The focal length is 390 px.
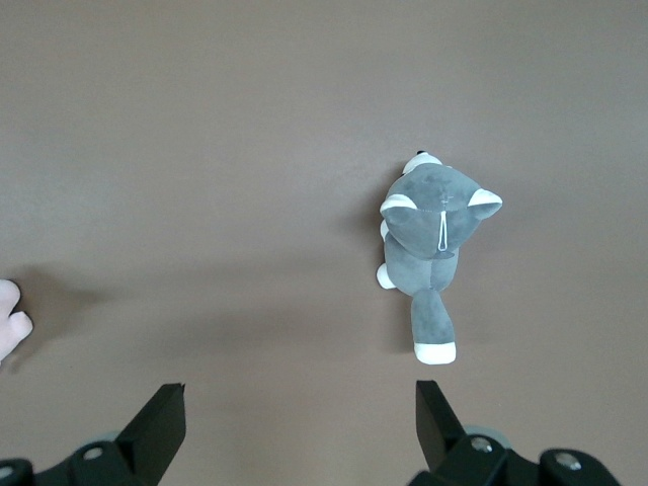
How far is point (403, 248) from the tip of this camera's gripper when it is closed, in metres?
0.380

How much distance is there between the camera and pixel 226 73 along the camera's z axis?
0.572 metres

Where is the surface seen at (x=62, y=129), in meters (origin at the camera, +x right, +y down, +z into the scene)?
(-0.394, -0.173, 0.579)

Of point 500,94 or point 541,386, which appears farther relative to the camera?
point 541,386

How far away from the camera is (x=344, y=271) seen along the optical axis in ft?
1.983

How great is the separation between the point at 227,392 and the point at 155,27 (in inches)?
22.12

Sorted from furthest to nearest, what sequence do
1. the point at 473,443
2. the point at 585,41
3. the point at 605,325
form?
1. the point at 605,325
2. the point at 585,41
3. the point at 473,443

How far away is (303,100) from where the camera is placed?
577 millimetres

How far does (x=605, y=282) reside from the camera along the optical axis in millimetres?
607

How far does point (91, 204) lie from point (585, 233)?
758 mm

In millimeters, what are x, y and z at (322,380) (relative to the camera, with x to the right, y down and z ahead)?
(-6, 215, 622)

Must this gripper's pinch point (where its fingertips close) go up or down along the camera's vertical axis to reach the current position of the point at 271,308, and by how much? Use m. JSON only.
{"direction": "down", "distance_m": 0.039}

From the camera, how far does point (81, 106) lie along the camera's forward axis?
0.576 meters

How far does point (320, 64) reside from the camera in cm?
57.2

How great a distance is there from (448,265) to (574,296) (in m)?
0.249

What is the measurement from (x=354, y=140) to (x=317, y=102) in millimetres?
78

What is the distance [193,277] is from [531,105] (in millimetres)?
572

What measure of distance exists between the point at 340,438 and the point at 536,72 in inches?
25.24

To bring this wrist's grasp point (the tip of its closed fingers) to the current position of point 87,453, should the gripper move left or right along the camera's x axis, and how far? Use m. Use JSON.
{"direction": "left", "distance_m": 0.053}

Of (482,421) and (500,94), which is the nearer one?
(500,94)

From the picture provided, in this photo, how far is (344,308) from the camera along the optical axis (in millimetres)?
610

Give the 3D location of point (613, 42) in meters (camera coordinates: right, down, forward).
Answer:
(0.421, -0.298, 0.571)

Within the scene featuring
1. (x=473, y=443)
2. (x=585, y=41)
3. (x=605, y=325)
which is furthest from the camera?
(x=605, y=325)

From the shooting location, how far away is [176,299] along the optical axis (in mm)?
606

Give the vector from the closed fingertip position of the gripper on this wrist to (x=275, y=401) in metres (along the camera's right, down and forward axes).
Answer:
(-0.070, 0.191, 0.461)

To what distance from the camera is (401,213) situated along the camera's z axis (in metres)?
0.454
